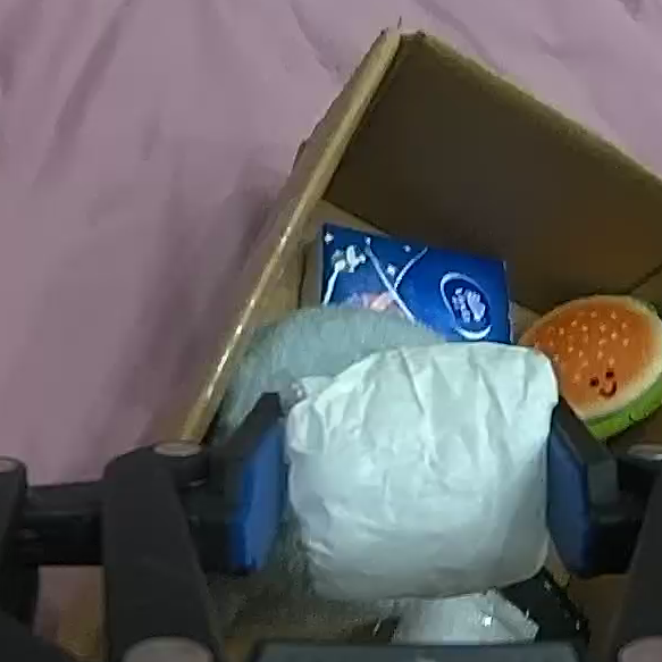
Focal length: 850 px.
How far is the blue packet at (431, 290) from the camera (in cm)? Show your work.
Real size ≈ 6.9 cm
Endpoints: (321, 265), (510, 308)
Size in the image = √((510 - 321)² + (308 - 265)²) = 194 px
Depth = focal length · real size / size in the image = 850 · 6.9 / 194 = 30.2 cm
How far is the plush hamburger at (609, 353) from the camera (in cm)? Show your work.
Real size ≈ 4.9 cm
Endpoints: (570, 300), (653, 411)
Size in the image = √((653 - 570)² + (411 - 300)²) = 139 px
Depth = focal length · real size / size in the image = 850 · 4.9 / 139 = 30.0 cm
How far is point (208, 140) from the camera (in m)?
0.307
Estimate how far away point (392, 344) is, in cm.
21.5
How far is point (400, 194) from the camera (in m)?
0.302
